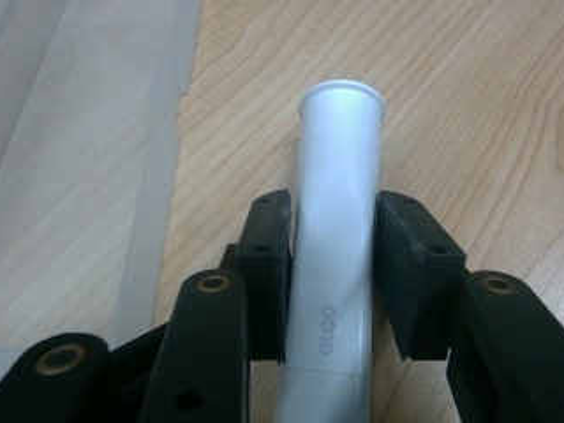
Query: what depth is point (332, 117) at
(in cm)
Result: 9.7
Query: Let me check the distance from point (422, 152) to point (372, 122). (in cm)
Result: 3.5
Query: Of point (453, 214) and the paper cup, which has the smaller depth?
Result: Not found
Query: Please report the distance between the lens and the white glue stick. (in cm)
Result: 8.9
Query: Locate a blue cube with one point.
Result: No blue cube in view
